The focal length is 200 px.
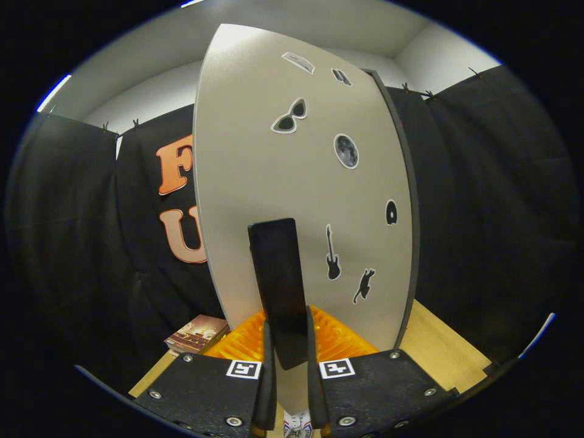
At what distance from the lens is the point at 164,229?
2.523 ft

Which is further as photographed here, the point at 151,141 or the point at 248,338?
the point at 151,141

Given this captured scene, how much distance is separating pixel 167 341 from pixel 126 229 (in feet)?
2.149

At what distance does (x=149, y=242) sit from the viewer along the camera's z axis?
779 millimetres

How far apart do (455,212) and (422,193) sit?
0.233 metres

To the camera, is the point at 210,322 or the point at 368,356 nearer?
the point at 368,356

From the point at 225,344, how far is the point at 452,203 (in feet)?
3.523

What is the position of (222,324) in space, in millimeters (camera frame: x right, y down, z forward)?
(-250, 429, 586)

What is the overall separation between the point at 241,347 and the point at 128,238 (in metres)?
1.025

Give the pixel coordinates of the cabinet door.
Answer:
(287, 182)

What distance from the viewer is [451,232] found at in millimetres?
754

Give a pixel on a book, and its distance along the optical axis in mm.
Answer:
(196, 333), 511 mm

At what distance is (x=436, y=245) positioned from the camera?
775 millimetres

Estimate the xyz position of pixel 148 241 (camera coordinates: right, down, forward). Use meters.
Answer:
(-0.693, 0.114, 0.775)

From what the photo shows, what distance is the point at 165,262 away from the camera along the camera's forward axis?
78.9 cm

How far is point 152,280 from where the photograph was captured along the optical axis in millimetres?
766

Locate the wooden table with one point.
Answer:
[439, 346]

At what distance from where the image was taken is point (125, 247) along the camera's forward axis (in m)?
0.720

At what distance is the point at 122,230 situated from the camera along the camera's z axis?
72.8cm

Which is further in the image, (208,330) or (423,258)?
(423,258)
